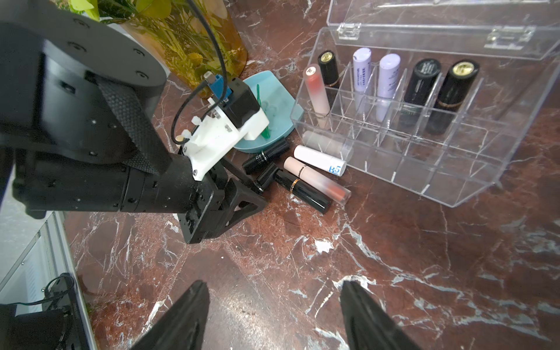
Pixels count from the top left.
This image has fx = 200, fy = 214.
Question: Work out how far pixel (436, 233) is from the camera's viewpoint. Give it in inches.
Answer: I'd say 7.6 inches.

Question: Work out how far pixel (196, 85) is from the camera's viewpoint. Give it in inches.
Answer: Maybe 15.6 inches.

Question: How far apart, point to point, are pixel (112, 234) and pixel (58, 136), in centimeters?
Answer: I get 37.3 centimeters.

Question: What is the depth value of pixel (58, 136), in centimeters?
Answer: It's about 11.0 centimeters away.

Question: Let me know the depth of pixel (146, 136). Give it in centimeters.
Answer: Somewhere near 12.4 centimeters.

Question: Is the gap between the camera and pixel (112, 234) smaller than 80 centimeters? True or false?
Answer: True

